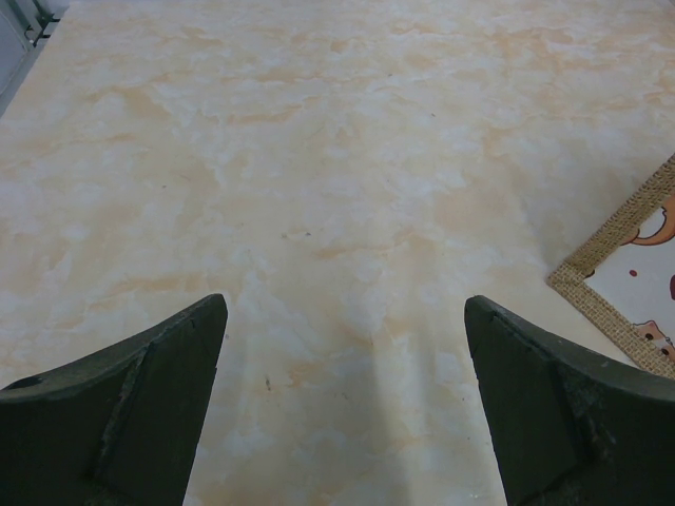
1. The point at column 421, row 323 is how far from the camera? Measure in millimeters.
The camera sees the point at column 421, row 323 at a depth of 219 millimeters.
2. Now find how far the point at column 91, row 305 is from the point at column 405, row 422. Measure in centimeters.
The real-world distance between the point at column 405, row 422 and the point at column 91, row 305 is approximately 17.8 centimeters.
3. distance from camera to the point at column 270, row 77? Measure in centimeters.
The point at column 270, row 77 lies at roughly 33.8 centimeters from the camera.
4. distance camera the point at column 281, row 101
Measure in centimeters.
The distance from the camera to the point at column 281, row 101 is 32.0 centimeters.
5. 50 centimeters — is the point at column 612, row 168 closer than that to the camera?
yes
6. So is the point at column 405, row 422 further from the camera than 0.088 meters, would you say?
yes
